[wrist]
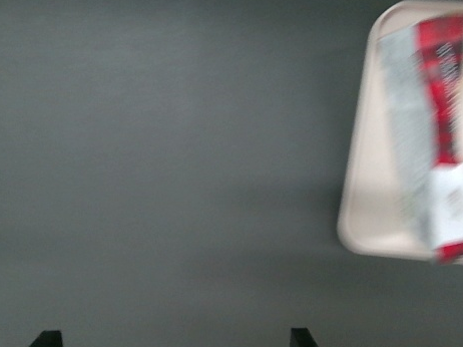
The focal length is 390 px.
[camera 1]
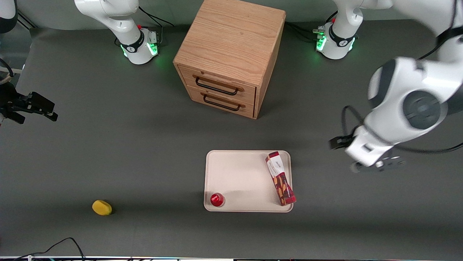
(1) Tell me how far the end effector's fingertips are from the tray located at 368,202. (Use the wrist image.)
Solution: 34.5 cm
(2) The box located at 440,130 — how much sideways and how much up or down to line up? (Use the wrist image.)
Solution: right 22.0 cm and up 8.8 cm
